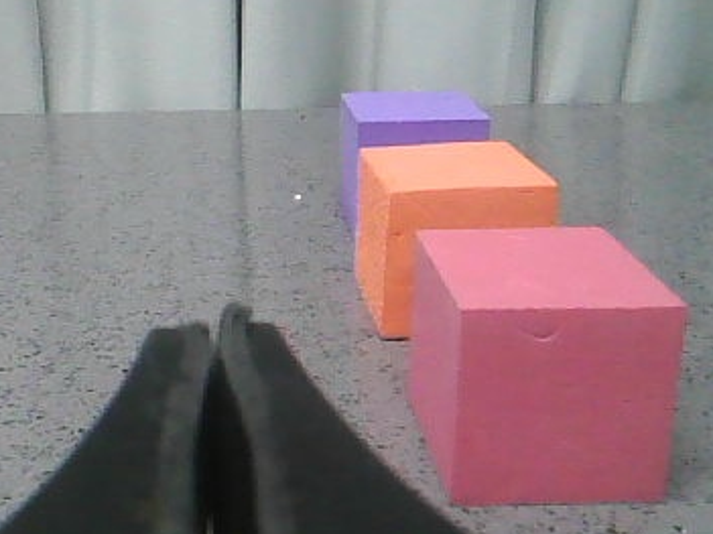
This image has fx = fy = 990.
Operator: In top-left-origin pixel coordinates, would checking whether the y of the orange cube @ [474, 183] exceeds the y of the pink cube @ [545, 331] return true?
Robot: No
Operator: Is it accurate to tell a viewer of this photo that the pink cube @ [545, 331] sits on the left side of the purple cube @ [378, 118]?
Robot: No
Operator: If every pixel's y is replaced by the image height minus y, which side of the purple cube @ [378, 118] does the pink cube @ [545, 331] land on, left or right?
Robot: Right
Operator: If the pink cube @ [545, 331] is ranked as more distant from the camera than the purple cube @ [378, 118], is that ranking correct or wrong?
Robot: Wrong
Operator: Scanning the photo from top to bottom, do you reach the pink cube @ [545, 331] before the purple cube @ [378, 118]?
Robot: No
